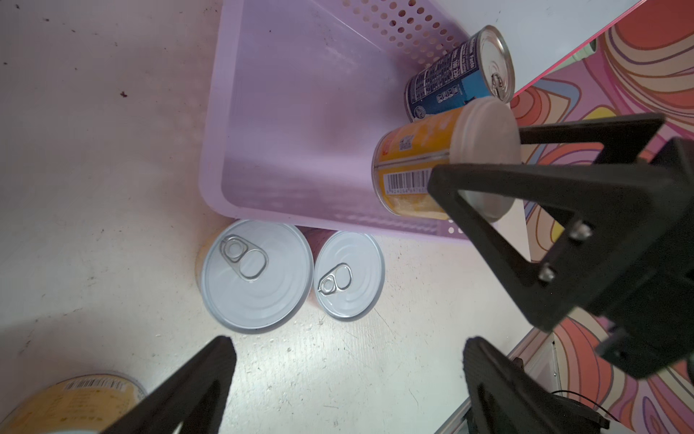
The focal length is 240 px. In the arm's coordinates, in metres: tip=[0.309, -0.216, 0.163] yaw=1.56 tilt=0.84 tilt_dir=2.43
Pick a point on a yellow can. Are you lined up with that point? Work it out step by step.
Yellow can: at (473, 133)
Where the gripper would land if lowered straight down: (272, 307)
Gap right in the image ≈ 0.069 m
Gap up in the image ≈ 0.095 m
Image right, in the arm's axes = (cos(yaw), sin(yaw)) = (cos(1.56), sin(1.56)) = (0.011, 1.000)
Image up, in the arm's axes = (-sin(yaw), cos(yaw)) = (-1.000, 0.011)
Move = gap right · image right + gap up · image up = 0.069 · (0.011, 1.000) + 0.095 · (-1.000, 0.011) = (-0.094, 0.070) m
New position = tip + move = (0.309, -0.216) + (-0.094, 0.070) = (0.215, -0.146) m
Distance to move = √((-0.094)² + 0.070²) = 0.117 m
Lined up (within 0.02 m)? 0.117 ≥ 0.02, so no
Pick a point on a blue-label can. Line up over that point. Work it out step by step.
Blue-label can: at (473, 73)
Where the gripper would land if lowered straight down: (272, 307)
Gap right in the image ≈ 0.206 m
Gap up in the image ≈ 0.222 m
Image right, in the arm's axes = (cos(yaw), sin(yaw)) = (cos(1.56), sin(1.56)) = (0.011, 1.000)
Image up, in the arm's axes = (-sin(yaw), cos(yaw)) = (-1.000, 0.011)
Move = gap right · image right + gap up · image up = 0.206 · (0.011, 1.000) + 0.222 · (-1.000, 0.011) = (-0.220, 0.208) m
New position = tip + move = (0.309, -0.216) + (-0.220, 0.208) = (0.089, -0.008) m
Distance to move = √((-0.220)² + 0.208²) = 0.303 m
Lined up before moving (within 0.02 m)? 0.303 ≥ 0.02, so no
